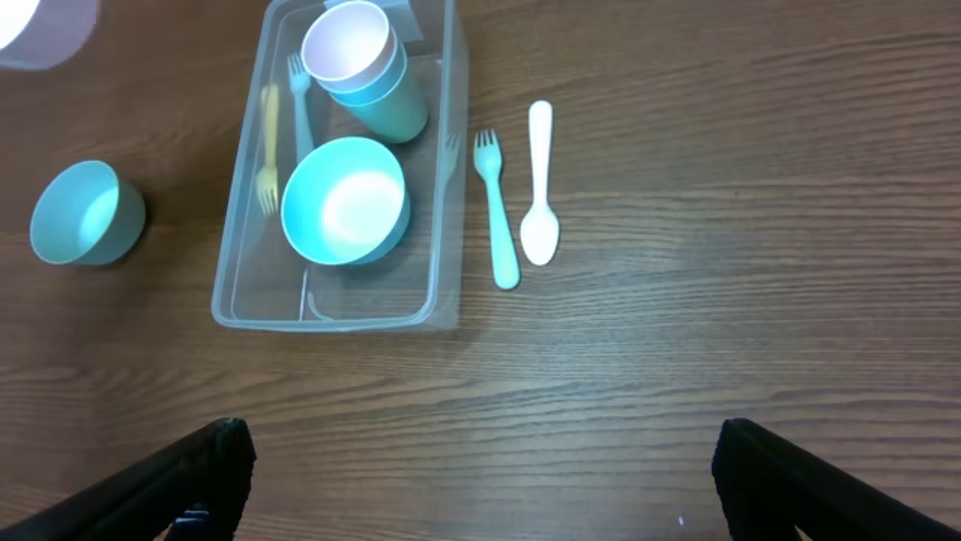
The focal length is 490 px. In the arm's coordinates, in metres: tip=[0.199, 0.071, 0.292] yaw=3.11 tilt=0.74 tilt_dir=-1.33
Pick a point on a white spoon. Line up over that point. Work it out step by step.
White spoon: at (538, 226)
Where the gripper would land: (569, 417)
Gap right in the image ≈ -0.020 m
Gap up in the image ≈ 0.159 m
Image right, in the arm's axes = (cos(yaw), sin(yaw)) = (cos(3.11), sin(3.11)) = (-1.000, 0.032)
Image up, in the arm's axes = (-sin(yaw), cos(yaw)) = (-0.032, -1.000)
Move = gap right × image right + gap up × image up = -0.020 × (-1.000, 0.032) + 0.159 × (-0.032, -1.000) = (0.015, -0.160) m
Goal = tip + move = (0.199, 0.071) + (0.015, -0.160) = (0.214, -0.089) m
Distance to move = √(0.015² + (-0.160)²) = 0.161 m
Already lined up (within 0.02 m)? 0.161 ≥ 0.02, so no
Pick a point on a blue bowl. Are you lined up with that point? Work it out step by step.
Blue bowl: at (346, 205)
Where the gripper would land: (569, 417)
Gap right in the image ≈ -0.201 m
Gap up in the image ≈ 0.192 m
Image right, in the arm's axes = (cos(yaw), sin(yaw)) = (cos(3.11), sin(3.11)) = (-1.000, 0.032)
Image up, in the arm's axes = (-sin(yaw), cos(yaw)) = (-0.032, -1.000)
Move = gap right × image right + gap up × image up = -0.201 × (-1.000, 0.032) + 0.192 × (-0.032, -1.000) = (0.195, -0.198) m
Goal = tip + move = (0.199, 0.071) + (0.195, -0.198) = (0.394, -0.127) m
Distance to move = √(0.195² + (-0.198)²) = 0.278 m
Lined up (within 0.02 m)? 0.278 ≥ 0.02, so no
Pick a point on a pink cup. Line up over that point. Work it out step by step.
Pink cup: at (349, 45)
Where the gripper would land: (569, 417)
Gap right in the image ≈ -0.156 m
Gap up in the image ≈ 0.286 m
Image right, in the arm's axes = (cos(yaw), sin(yaw)) = (cos(3.11), sin(3.11)) = (-1.000, 0.032)
Image up, in the arm's axes = (-sin(yaw), cos(yaw)) = (-0.032, -1.000)
Move = gap right × image right + gap up × image up = -0.156 × (-1.000, 0.032) + 0.286 × (-0.032, -1.000) = (0.147, -0.291) m
Goal = tip + move = (0.199, 0.071) + (0.147, -0.291) = (0.346, -0.220) m
Distance to move = √(0.147² + (-0.291)²) = 0.326 m
Already lined up (within 0.02 m)? 0.326 ≥ 0.02, so no
